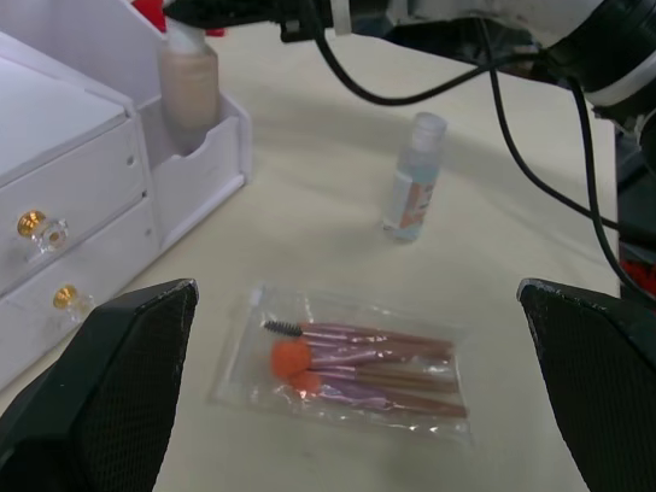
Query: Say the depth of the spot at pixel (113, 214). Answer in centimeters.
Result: 27.7cm.
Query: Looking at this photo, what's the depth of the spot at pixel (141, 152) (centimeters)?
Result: 28.0cm.
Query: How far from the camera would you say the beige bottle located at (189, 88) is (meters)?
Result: 0.339m.
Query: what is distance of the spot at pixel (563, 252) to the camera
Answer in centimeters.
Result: 39.0cm.
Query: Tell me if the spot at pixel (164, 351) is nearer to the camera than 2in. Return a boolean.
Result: False
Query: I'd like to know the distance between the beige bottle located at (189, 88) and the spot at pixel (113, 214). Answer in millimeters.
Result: 116mm.
